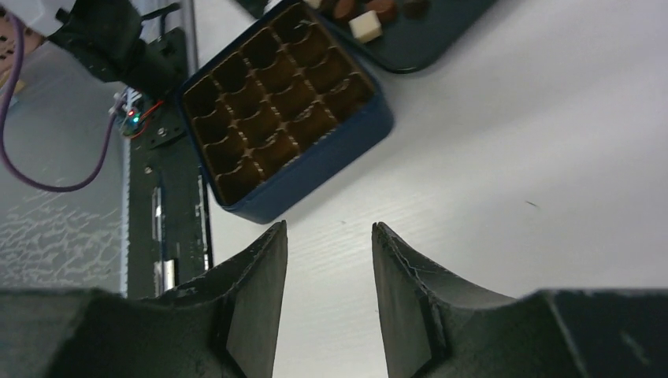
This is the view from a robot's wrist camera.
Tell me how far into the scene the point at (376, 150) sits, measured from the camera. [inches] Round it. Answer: It's about 13 in away.
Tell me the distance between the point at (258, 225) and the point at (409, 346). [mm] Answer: About 302 mm, straight-line.
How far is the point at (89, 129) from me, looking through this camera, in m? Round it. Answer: Roughly 0.53 m.
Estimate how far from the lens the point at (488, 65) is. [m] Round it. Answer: About 0.32 m from the camera.
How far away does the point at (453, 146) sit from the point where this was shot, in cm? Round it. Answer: About 31 cm.
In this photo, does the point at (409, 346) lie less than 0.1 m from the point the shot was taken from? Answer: Yes
